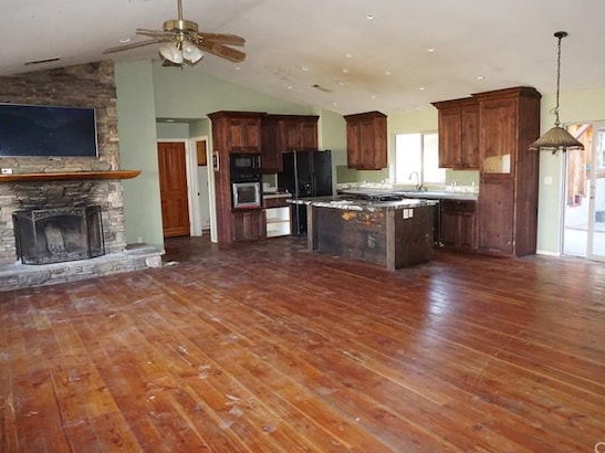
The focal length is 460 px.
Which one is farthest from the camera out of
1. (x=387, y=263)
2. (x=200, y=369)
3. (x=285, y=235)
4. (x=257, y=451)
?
(x=285, y=235)

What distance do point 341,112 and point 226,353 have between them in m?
7.07

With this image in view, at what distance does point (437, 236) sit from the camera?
7869 millimetres

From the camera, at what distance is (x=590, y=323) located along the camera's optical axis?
4075 mm

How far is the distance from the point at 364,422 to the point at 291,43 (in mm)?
5370

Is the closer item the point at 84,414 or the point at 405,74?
the point at 84,414

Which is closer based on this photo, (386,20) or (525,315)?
(525,315)

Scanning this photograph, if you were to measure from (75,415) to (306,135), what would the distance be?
25.0ft

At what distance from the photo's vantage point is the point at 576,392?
9.55 feet

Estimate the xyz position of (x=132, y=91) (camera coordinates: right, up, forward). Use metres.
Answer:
(-2.68, 2.14, 7.37)

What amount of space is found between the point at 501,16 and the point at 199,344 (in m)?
4.26

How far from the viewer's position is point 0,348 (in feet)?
13.0

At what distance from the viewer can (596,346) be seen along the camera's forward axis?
358cm

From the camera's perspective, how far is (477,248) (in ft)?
23.8

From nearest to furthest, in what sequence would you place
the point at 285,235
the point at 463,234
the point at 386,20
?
the point at 386,20, the point at 463,234, the point at 285,235

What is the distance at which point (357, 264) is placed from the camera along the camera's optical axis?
6.60 metres

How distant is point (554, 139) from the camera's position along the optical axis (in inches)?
182

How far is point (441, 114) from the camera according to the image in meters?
7.80

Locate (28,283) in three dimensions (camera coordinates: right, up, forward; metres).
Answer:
(-3.51, -0.73, 6.04)

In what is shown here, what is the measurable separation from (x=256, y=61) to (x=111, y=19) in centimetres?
344

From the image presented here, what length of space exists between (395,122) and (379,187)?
4.46 feet

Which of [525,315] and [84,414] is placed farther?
[525,315]

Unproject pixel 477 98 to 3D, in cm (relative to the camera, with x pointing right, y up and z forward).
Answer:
(269, 197, 707)
